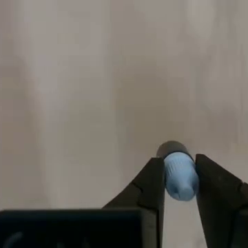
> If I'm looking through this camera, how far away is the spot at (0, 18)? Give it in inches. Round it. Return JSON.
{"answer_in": 5}
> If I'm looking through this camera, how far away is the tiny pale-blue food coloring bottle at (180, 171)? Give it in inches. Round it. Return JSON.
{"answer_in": 3}
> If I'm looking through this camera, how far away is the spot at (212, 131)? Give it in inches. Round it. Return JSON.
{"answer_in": 5}
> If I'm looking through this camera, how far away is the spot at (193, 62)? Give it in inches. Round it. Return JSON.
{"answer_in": 5}
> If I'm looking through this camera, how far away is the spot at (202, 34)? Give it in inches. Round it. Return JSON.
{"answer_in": 5}
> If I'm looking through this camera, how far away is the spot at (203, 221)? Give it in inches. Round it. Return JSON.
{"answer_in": 3}
